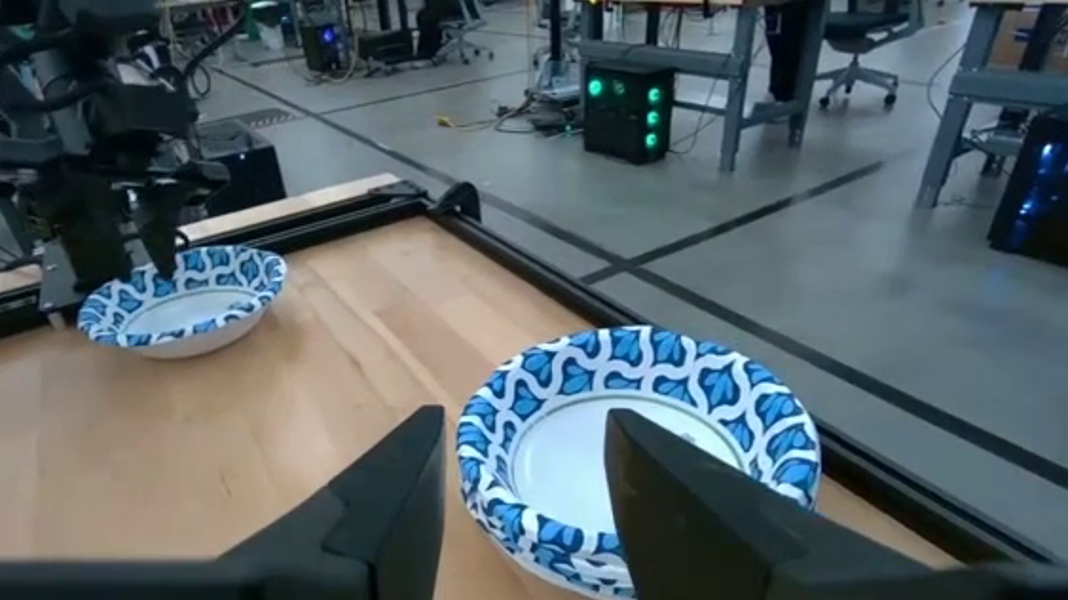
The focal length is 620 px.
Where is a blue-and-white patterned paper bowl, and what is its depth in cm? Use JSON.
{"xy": [224, 274], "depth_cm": 63.9}
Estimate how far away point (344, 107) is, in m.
4.979
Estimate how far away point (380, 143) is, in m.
4.089
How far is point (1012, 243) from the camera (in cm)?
230.2
